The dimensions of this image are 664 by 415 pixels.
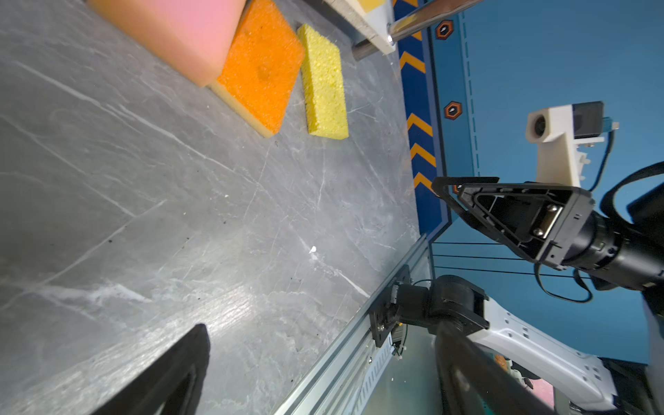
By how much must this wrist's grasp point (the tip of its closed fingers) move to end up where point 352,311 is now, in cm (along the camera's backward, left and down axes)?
(-25.9, -4.5, 10.2)

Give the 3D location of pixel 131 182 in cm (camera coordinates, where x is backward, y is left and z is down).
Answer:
(-15.0, 12.3, -1.3)

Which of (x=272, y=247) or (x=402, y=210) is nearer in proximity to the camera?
(x=272, y=247)

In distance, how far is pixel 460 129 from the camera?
62.8 centimetres

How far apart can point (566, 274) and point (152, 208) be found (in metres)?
0.809

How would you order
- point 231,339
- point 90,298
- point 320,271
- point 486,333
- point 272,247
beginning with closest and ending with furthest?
point 90,298 < point 231,339 < point 272,247 < point 320,271 < point 486,333

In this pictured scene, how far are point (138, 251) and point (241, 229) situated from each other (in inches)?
2.98

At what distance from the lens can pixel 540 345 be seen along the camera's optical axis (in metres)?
0.359

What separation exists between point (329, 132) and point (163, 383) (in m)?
0.282

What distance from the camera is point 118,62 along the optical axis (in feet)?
0.486

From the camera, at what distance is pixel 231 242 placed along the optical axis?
20.2 centimetres

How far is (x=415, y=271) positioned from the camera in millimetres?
599

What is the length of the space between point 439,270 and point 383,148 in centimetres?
44.7

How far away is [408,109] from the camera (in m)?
0.685

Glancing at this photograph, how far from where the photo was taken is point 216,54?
0.555ft

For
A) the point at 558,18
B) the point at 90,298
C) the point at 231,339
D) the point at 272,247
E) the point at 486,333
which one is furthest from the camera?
the point at 558,18

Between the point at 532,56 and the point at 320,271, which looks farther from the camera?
the point at 532,56

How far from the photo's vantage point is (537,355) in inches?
13.78

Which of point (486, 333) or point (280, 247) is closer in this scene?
point (280, 247)

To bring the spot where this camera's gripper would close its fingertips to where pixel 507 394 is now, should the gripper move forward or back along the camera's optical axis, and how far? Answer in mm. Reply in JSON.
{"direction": "back", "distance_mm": 34}

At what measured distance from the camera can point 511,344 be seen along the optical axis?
355 mm

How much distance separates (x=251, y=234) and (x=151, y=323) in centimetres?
9.3

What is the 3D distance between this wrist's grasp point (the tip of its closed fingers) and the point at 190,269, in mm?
128

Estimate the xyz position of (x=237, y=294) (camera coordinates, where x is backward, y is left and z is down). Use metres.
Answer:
(-0.204, 0.075, 0.075)

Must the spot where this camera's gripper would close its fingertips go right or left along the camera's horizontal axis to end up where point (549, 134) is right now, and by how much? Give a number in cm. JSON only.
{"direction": "right", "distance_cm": 21.5}

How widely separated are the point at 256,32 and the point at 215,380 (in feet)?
0.916

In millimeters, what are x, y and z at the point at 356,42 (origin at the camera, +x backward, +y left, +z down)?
(-413, -58, -267)
